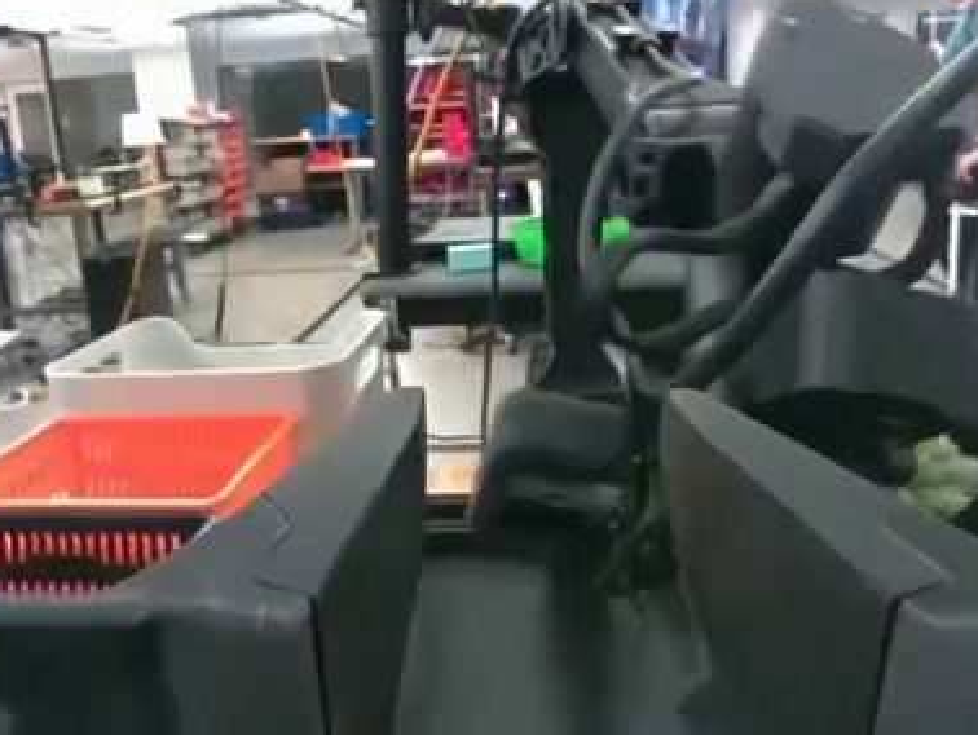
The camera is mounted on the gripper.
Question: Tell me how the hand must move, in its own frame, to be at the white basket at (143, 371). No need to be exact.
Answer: 21 cm left; 17 cm down; 36 cm forward

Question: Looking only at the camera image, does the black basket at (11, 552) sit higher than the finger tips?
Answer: no

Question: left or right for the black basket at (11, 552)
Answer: left

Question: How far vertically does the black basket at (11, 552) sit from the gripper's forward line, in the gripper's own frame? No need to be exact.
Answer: 19 cm down

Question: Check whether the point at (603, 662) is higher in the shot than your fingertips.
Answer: no

